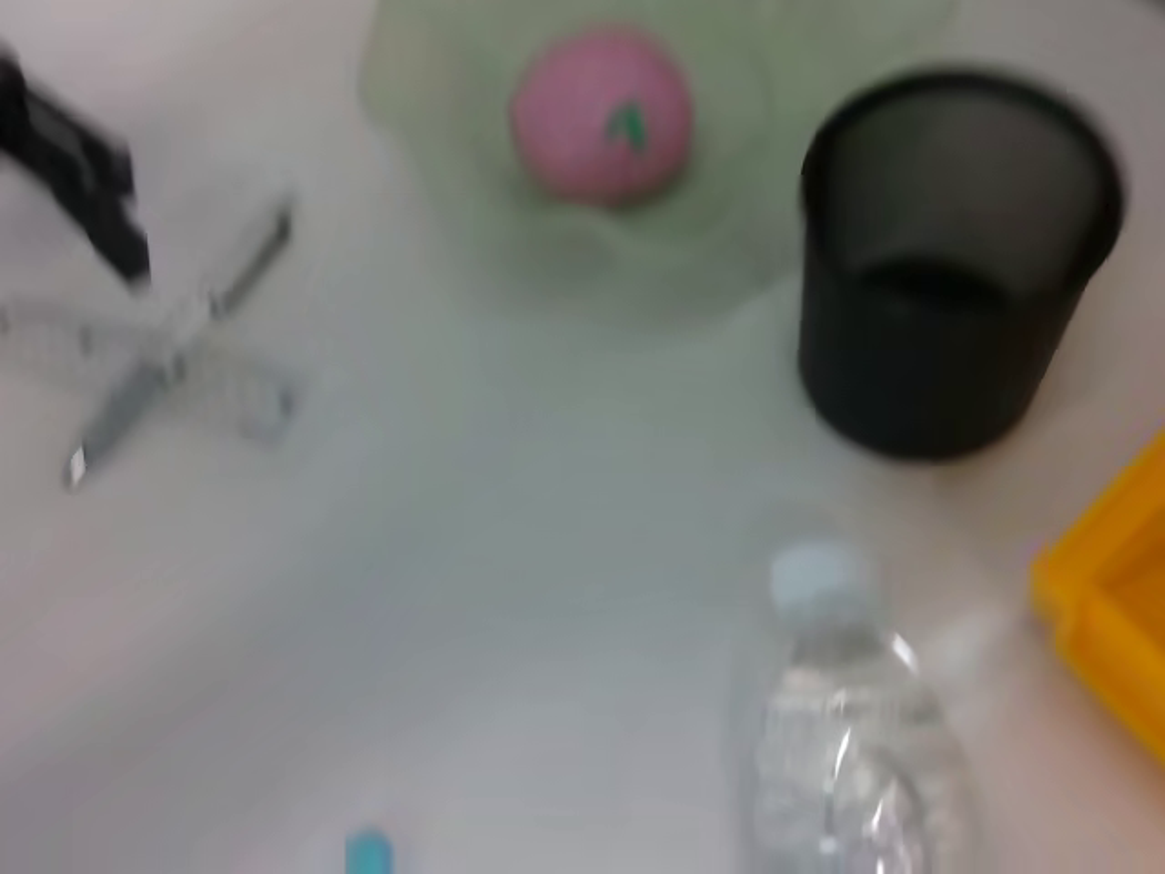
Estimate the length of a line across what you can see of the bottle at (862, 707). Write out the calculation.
True size ≈ 5.8 cm
Edge pixels: (743, 707), (940, 707)
Size in the image = 940 − 743 = 197 px
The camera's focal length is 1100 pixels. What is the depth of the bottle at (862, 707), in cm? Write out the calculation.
Distance from the camera = focal length × true size / size in the image = 1100 × 5.8 / 197 = 32.4 cm
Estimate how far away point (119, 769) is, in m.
0.36
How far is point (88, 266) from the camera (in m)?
0.46
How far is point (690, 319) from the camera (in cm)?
40.4
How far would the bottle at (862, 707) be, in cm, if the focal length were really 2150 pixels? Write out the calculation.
Distance from the camera = focal length × true size / size in the image = 2150 × 5.8 / 197 = 63.3 cm
